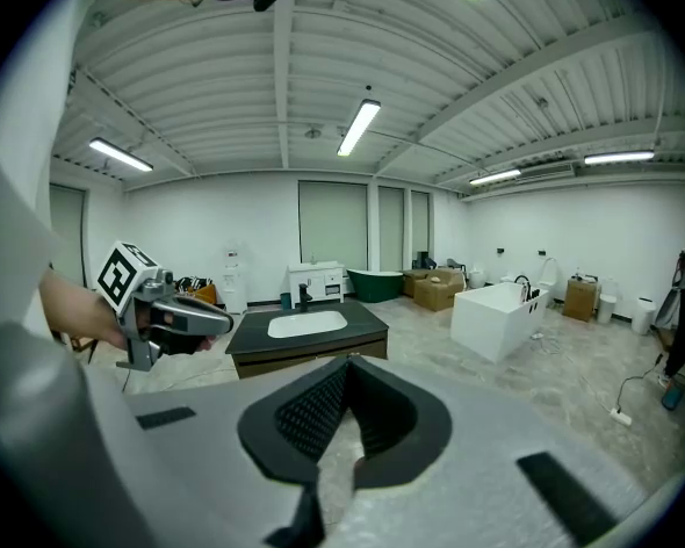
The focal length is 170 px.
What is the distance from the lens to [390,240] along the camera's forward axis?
4.249 m

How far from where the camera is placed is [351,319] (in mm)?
1042

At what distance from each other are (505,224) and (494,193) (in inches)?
33.96

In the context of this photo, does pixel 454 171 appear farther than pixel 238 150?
Yes

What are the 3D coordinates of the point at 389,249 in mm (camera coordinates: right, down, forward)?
(1173, -624, 4270)

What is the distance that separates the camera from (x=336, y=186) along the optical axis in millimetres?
3715

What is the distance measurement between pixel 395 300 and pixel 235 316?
321.8 centimetres

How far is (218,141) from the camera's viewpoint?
2.052 meters

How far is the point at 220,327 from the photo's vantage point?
0.206m

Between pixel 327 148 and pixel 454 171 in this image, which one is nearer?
pixel 327 148

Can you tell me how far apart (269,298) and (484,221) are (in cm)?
589.6

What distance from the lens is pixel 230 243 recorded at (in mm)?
2974

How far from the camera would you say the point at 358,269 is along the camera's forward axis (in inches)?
162.64

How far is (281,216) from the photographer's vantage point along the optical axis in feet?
11.131

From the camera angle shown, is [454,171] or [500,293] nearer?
[500,293]

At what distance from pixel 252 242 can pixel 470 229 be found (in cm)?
585.8

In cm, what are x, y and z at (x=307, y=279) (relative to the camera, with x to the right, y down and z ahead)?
(-65.3, 9.7, 320.9)

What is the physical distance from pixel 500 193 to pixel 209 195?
6.655 meters

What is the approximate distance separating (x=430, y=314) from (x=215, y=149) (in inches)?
184.71

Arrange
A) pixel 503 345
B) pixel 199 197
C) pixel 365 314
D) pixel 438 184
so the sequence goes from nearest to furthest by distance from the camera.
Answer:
pixel 365 314
pixel 503 345
pixel 199 197
pixel 438 184

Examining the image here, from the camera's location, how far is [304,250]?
12.227 feet

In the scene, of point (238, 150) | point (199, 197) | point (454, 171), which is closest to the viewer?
point (238, 150)

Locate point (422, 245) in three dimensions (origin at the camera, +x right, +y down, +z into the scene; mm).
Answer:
(2179, -778, 4527)
